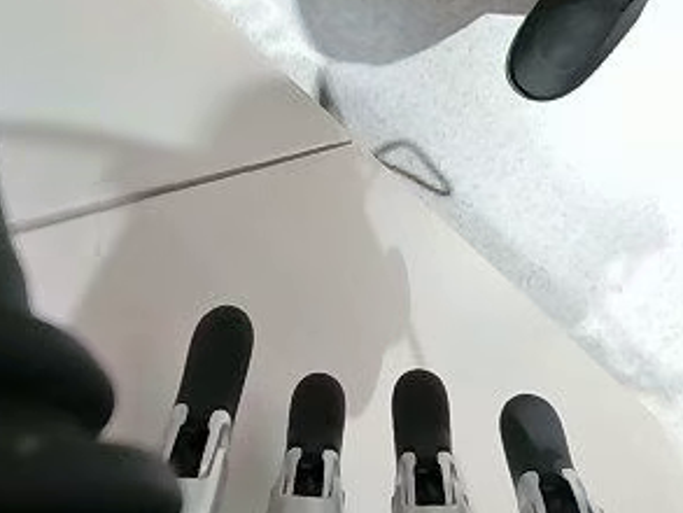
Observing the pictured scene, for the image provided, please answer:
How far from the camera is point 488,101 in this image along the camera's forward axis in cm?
57.6

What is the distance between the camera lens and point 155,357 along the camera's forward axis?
0.15m

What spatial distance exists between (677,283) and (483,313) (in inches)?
10.46

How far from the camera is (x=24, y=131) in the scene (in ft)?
0.61

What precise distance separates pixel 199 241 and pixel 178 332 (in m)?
0.05

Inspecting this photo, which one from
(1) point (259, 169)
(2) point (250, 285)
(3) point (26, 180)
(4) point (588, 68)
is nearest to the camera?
(3) point (26, 180)

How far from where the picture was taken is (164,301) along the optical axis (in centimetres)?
17.2

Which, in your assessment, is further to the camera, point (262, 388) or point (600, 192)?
point (600, 192)

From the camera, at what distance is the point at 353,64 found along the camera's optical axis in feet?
1.93

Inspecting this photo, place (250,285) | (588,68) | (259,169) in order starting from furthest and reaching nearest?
1. (588,68)
2. (259,169)
3. (250,285)

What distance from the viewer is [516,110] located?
1.883 ft

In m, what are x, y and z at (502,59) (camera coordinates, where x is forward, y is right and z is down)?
(0.570, 0.128, -0.155)

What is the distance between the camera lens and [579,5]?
513 millimetres

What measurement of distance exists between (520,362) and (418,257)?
0.07 m

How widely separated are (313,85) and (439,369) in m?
0.38

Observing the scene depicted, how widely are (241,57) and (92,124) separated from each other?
0.808 feet

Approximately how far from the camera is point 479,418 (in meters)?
0.26

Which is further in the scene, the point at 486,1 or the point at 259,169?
the point at 486,1

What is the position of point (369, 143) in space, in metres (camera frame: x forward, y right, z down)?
(0.596, 0.025, -0.094)

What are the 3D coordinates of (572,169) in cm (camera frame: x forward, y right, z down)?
(57.4, 18.4, -6.9)

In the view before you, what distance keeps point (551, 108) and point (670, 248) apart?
14.4 centimetres

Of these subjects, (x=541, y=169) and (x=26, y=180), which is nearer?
(x=26, y=180)

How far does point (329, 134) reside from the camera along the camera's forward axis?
1.539 feet
